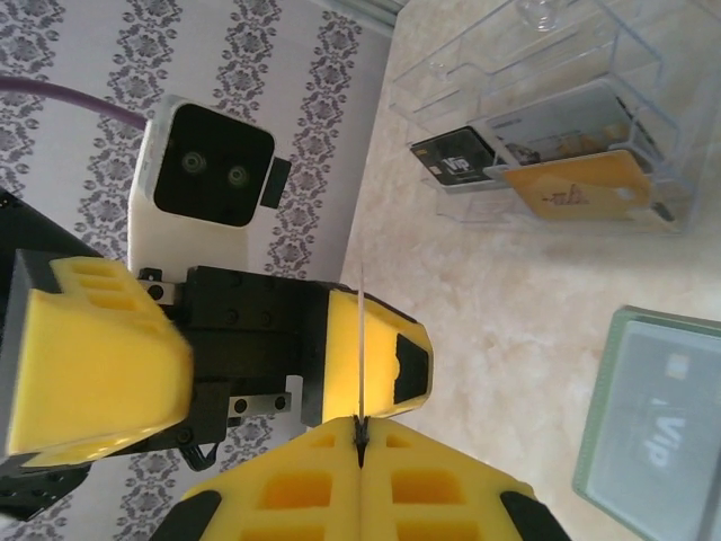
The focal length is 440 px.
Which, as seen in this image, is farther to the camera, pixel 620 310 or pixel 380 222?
pixel 380 222

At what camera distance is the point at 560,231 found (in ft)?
0.97

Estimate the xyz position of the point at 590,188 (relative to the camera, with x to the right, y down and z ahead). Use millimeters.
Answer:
(125, -47, 240)

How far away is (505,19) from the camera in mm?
406

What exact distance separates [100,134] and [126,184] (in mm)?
73

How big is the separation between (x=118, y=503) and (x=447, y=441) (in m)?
0.54

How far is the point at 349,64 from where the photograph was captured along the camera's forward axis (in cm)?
72.9

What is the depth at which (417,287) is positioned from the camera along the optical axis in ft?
1.50

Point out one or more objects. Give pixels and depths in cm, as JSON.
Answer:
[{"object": "tray", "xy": [484, 68], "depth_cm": 42.1}]

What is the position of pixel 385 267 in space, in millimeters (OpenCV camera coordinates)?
(30, -9, 535)

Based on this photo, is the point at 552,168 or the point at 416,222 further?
the point at 416,222

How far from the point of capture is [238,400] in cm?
18.8

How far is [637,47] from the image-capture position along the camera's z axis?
10.57 inches

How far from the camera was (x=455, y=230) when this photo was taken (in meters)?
0.41

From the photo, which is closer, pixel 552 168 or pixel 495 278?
pixel 552 168

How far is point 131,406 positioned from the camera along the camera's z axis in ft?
0.29

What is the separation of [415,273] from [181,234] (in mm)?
318

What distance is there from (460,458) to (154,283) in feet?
0.46
